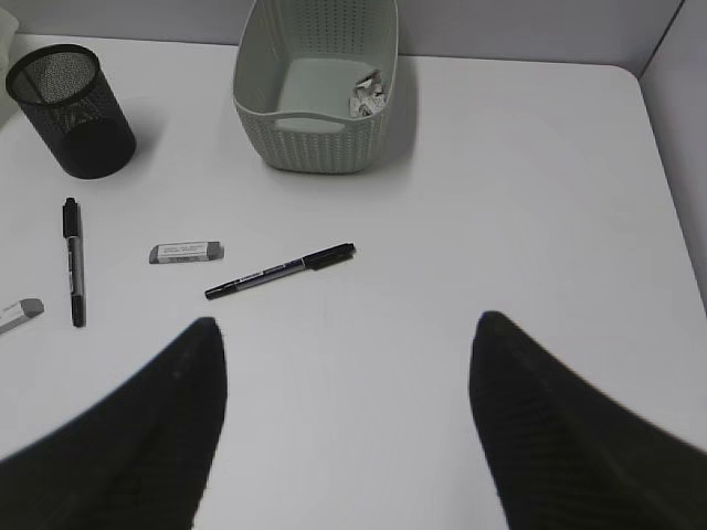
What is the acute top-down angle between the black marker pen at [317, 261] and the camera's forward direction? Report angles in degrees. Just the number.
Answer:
71
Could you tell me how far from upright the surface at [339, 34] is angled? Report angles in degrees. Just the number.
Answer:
11
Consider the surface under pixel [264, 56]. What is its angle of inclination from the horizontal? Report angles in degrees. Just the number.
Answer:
79
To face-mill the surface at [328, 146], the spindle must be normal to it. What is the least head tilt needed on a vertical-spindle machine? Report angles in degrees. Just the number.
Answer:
81
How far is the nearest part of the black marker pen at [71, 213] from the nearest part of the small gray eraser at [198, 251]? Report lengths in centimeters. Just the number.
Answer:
6
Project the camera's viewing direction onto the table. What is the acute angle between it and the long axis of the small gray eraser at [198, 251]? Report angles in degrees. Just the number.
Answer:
87
